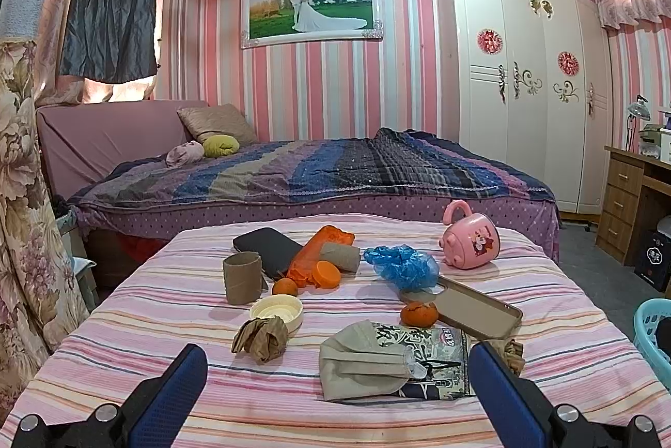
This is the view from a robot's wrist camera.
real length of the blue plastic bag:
10 cm
